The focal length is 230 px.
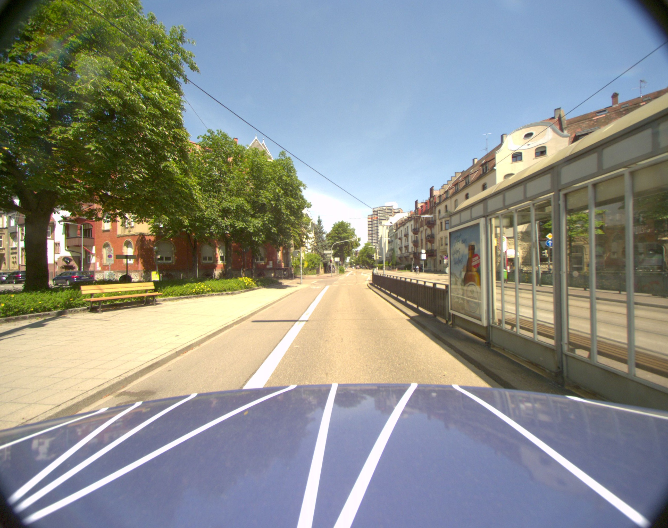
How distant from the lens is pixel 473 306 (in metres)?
4.31

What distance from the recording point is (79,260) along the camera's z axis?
36.4 meters

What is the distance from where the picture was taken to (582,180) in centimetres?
235

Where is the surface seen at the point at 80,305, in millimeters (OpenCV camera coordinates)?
(-8175, 1236, 7511)

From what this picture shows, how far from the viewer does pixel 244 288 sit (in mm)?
14105

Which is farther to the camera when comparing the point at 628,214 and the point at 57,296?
the point at 57,296

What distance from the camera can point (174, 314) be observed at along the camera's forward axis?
8.03 metres

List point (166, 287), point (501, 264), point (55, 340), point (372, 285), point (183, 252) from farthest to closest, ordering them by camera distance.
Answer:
point (183, 252)
point (372, 285)
point (166, 287)
point (55, 340)
point (501, 264)

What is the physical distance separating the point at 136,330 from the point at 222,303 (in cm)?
406

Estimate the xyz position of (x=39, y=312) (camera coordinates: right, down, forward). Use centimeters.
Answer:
(-835, 130, 663)

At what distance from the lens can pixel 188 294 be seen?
10.7m

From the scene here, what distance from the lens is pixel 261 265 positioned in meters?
33.0

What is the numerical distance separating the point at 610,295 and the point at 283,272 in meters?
31.1

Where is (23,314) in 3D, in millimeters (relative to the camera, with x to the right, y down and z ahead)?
(-8391, 1285, 6304)

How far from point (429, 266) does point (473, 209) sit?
59.3m

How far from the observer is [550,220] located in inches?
110

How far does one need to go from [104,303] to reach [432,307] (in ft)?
32.5

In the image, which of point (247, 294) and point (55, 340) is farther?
point (247, 294)

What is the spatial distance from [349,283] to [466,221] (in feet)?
59.3

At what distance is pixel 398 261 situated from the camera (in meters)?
77.7

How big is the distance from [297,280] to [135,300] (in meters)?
20.0

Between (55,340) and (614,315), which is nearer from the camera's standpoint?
(55,340)

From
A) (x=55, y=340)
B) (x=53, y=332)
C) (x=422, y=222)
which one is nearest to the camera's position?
(x=55, y=340)
